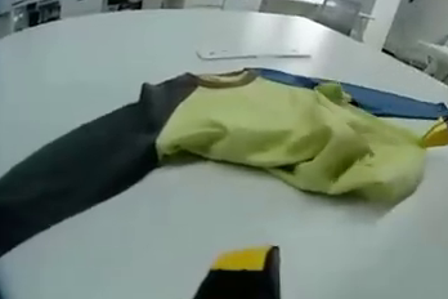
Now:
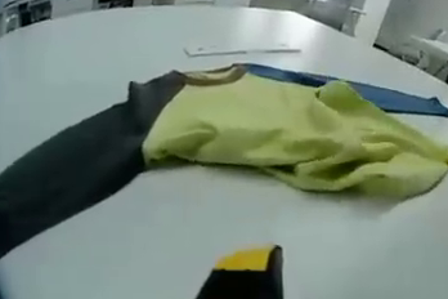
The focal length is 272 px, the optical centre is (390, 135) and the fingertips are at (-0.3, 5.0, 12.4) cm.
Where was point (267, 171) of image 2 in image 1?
[270, 171]
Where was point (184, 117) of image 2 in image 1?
[196, 117]
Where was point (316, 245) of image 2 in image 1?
[313, 247]
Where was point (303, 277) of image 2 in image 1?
[300, 279]
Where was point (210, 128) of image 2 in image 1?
[220, 127]
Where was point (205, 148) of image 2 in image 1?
[215, 147]
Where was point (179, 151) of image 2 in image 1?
[192, 147]
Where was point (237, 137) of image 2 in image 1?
[247, 137]
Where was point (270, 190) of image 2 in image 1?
[274, 188]
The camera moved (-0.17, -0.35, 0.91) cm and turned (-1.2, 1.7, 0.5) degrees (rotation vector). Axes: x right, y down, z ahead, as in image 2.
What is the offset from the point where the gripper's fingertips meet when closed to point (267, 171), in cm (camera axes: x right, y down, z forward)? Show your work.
In image 1: (270, 171)
Lens distortion: too large to triangulate
Depth ≈ 23.5 cm
Right of the camera ≈ -11.5 cm
Down from the camera ≈ 3.4 cm
Offset = (right, down, depth) - fingertips = (-11.5, 3.4, 23.5) - (-0.3, 5.0, 12.4) = (-11.2, -1.6, 11.1) cm
If I closed now, would that point be between the fingertips? no
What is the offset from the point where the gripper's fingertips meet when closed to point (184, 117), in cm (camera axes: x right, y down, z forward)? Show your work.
In image 1: (196, 117)
Lens distortion: too large to triangulate
Depth ≈ 24.0 cm
Right of the camera ≈ -23.0 cm
Down from the camera ≈ -1.9 cm
Offset = (right, down, depth) - fingertips = (-23.0, -1.9, 24.0) - (-0.3, 5.0, 12.4) = (-22.7, -6.9, 11.6) cm
If I closed now, would that point be between the fingertips? no
